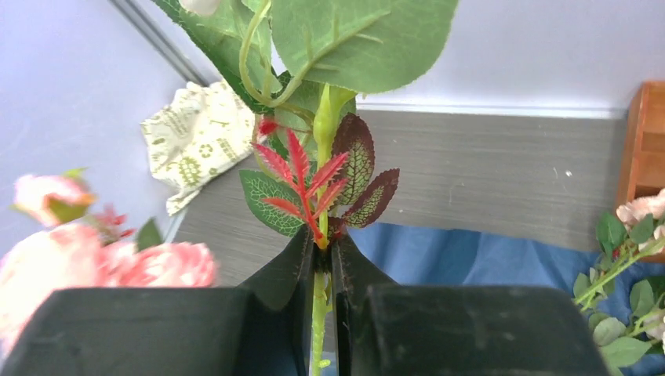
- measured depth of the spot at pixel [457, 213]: 0.55 m.
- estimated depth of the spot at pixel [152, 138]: 0.71 m.
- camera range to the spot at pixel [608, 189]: 0.49 m.
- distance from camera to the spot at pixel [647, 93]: 0.48 m.
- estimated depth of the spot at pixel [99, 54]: 0.63 m.
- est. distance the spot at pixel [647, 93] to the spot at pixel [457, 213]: 0.31 m.
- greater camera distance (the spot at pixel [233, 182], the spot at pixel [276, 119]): The spot at pixel [233, 182].
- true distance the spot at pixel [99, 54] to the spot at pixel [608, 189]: 0.89 m.
